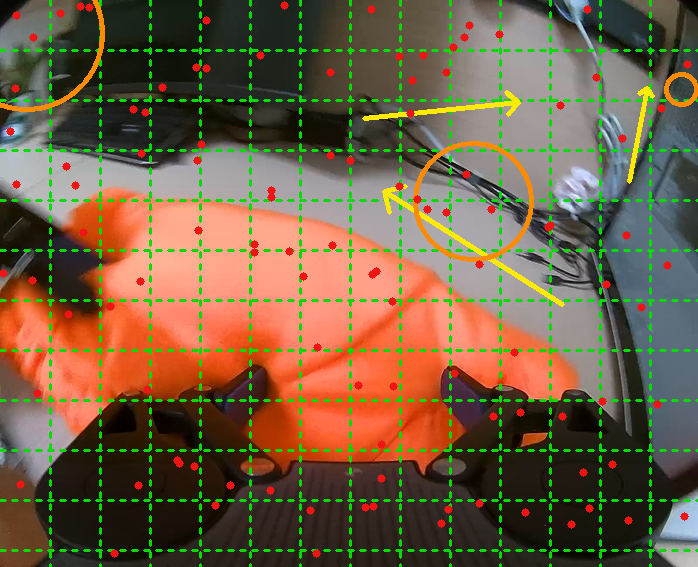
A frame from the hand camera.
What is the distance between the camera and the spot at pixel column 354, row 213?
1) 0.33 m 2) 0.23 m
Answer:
1
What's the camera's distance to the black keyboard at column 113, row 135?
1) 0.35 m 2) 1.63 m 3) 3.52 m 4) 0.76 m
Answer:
1
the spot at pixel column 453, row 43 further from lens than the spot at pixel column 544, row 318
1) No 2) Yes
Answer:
2
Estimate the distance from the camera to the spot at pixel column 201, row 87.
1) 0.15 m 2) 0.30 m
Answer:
2
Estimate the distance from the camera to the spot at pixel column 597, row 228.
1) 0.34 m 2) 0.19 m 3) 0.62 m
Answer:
1
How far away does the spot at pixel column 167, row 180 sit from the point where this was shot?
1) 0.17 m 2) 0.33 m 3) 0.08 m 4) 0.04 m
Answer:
2
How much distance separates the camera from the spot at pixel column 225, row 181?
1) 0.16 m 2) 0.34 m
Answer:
2
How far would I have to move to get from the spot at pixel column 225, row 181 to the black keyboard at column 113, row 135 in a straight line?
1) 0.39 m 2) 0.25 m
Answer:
2
